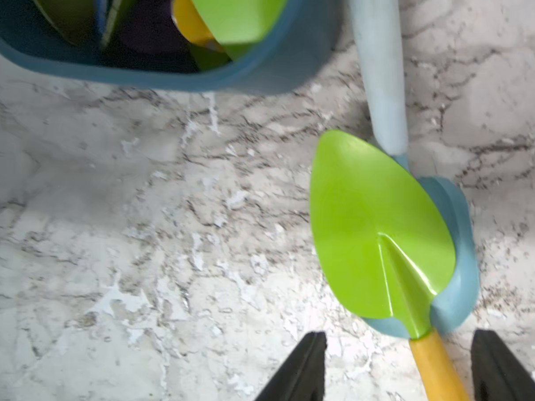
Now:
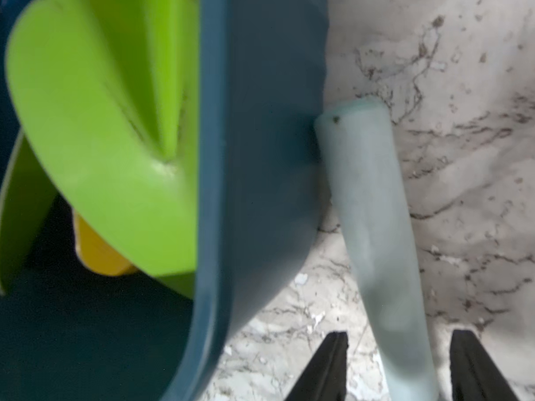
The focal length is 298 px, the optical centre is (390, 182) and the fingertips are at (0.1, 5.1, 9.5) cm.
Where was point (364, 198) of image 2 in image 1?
out of view
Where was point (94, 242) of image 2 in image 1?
[186, 6]
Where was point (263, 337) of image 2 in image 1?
[282, 137]
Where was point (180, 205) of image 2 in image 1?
out of view
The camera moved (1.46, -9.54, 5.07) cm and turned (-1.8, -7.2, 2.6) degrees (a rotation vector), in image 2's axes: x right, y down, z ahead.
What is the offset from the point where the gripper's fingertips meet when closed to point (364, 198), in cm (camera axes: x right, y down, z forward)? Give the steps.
Same point in image 1: out of view, so can't triangulate
Depth by eye ≈ 9.1 cm
Right of the camera = (x − centre x) × depth ÷ focal length = (364 − 390) × 9.1 ÷ 298 = -0.8 cm
Down from the camera = (y − centre y) × depth ÷ focal length = (198 − 182) × 9.1 ÷ 298 = 0.5 cm
Offset = (right, down, depth) − fingertips = (-0.8, 0.5, 9.1) − (0.1, 5.1, 9.5) = (-0.9, -4.6, -0.4) cm
Is that point where the fingertips would close? no
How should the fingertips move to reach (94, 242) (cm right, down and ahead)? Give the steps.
Same point in image 1: (186, 6)
Lens distortion: small, but non-square pixels can throw off triangulation
Depth by eye ≈ 9.6 cm
Right of the camera = (x − centre x) × depth ÷ focal length = (94 − 390) × 9.6 ÷ 298 = -9.5 cm
Down from the camera = (y − centre y) × depth ÷ focal length = (242 − 182) × 9.6 ÷ 298 = 1.9 cm
Offset = (right, down, depth) − fingertips = (-9.5, 1.9, 9.6) − (0.1, 5.1, 9.5) = (-9.6, -3.2, 0.1) cm
Is that point where the fingertips would close? no
